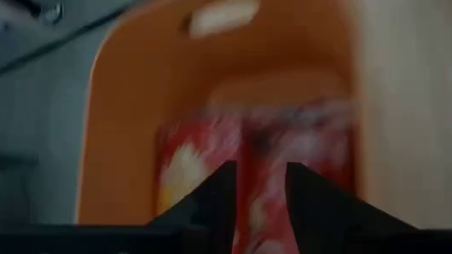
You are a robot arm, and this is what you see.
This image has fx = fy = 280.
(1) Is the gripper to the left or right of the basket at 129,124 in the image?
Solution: right
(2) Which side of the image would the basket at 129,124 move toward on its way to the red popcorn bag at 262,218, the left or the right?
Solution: right
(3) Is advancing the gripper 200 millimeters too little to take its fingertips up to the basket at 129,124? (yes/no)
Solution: no
